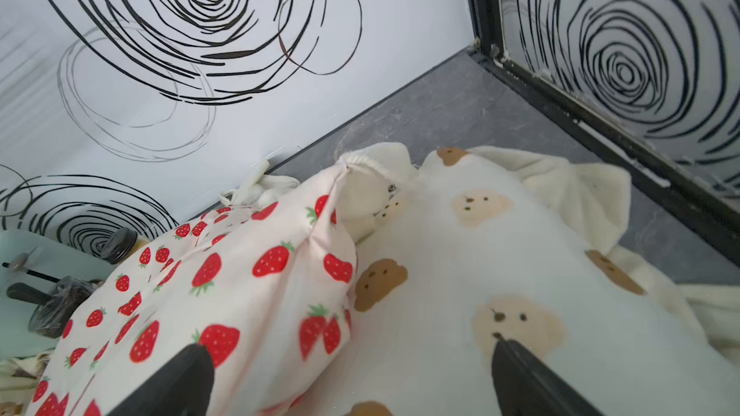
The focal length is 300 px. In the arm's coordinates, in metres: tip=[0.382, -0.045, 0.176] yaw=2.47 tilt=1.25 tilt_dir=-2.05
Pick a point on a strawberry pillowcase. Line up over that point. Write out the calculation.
Strawberry pillowcase: pixel (239, 283)
Where the gripper would land: (425, 395)
Error right in the image: about -0.065 m
Error up in the image: about 0.038 m
Image right, in the arm's axes = (cos(yaw), sin(yaw)) = (cos(2.47), sin(2.47)) = (-0.783, 0.622)
Image up, in the arm's axes = (-sin(yaw), cos(yaw)) = (-0.622, -0.783)
Move = error right * image right + error up * image up = -0.065 * (-0.783, 0.622) + 0.038 * (-0.622, -0.783) = (0.027, -0.070) m
Target = tip + move = (0.382, -0.045) + (0.027, -0.070) = (0.409, -0.115) m
Distance to move = sqrt(0.027^2 + (-0.070)^2) = 0.075 m
Lined up to begin with (within 0.02 m)? 0.075 >= 0.02, so no
